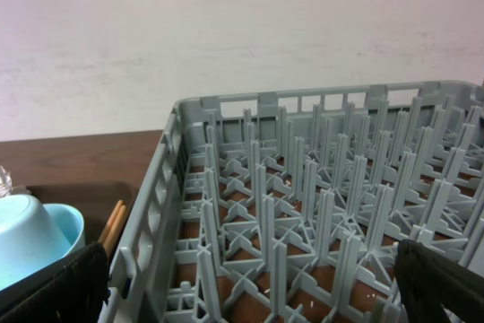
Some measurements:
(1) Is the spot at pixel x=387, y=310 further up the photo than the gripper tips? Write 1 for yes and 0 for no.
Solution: 0
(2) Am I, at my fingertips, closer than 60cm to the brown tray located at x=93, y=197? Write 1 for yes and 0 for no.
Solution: 1
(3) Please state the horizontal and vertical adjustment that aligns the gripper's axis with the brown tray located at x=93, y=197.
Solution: 21.8cm to the left and 14.9cm down
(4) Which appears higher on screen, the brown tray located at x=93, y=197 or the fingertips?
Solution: the brown tray located at x=93, y=197
